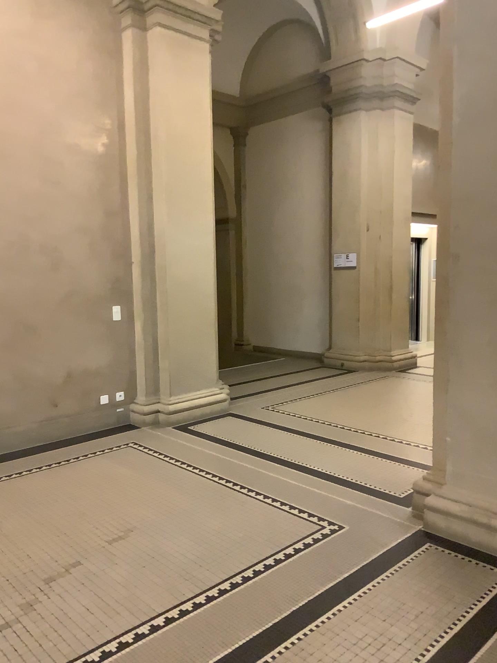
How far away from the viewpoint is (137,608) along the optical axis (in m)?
2.55

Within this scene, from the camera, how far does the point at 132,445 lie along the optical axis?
488 cm

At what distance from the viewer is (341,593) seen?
8.70ft

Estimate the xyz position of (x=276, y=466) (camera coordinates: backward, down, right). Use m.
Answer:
(-4.36, 1.13, 0.23)

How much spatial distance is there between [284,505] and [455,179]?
2285 millimetres

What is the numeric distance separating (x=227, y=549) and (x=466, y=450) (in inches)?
57.6

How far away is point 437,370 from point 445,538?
0.97 m

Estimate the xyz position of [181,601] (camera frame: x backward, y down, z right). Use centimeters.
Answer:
(-261, 131, -31)

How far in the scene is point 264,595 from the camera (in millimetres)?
2648

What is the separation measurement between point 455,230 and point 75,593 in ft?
9.09

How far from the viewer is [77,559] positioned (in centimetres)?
298

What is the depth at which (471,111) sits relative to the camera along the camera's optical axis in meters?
3.01

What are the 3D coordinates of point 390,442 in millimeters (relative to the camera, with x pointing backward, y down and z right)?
(-4832, 1043, 1262)

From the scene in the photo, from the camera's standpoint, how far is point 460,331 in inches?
124

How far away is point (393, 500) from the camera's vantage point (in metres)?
3.68

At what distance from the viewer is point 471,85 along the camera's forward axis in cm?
301

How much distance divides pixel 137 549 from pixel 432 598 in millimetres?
1570
